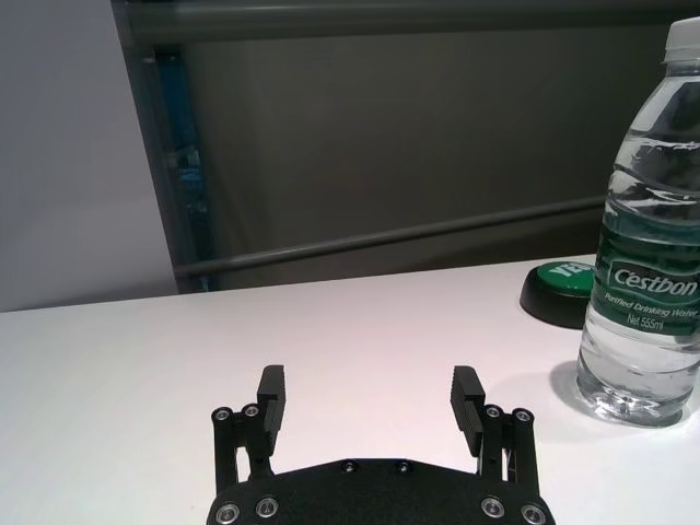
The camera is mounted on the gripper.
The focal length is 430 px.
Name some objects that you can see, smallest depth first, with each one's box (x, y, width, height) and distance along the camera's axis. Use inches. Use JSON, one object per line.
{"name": "clear plastic water bottle", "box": [578, 18, 122, 407], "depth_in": 9.7}
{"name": "green push button", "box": [520, 261, 74, 67], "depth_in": 14.7}

